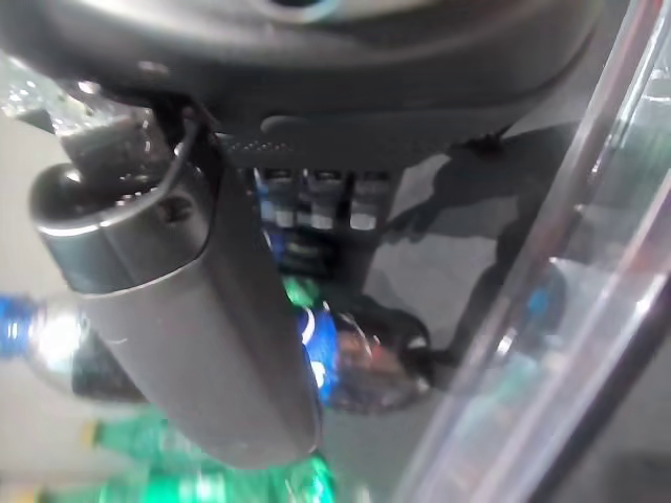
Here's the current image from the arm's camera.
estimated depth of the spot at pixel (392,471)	0.299m
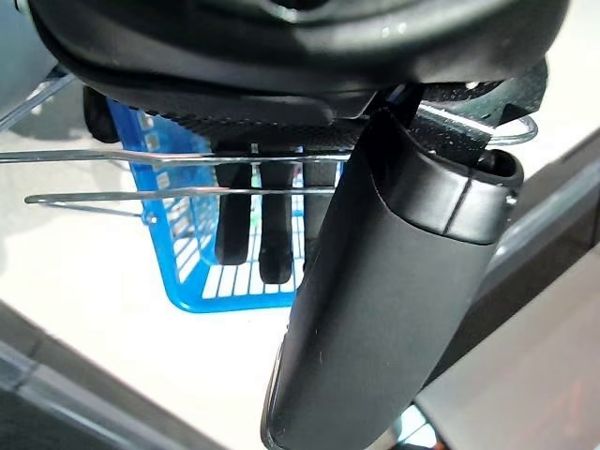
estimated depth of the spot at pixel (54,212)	0.550m
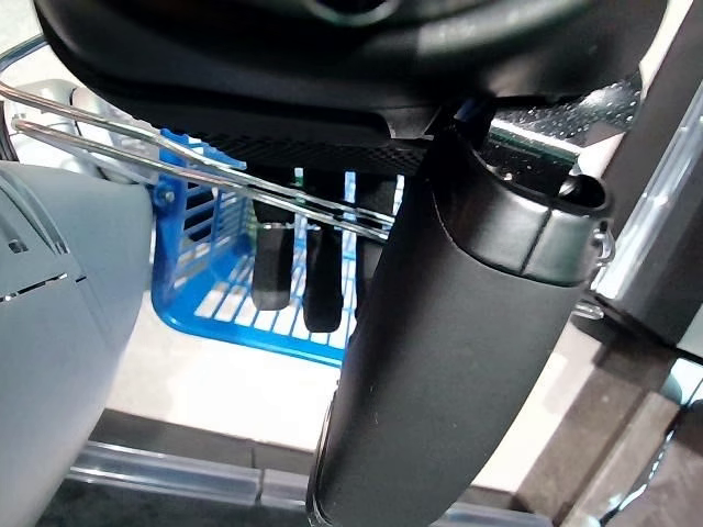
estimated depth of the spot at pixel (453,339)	0.065m
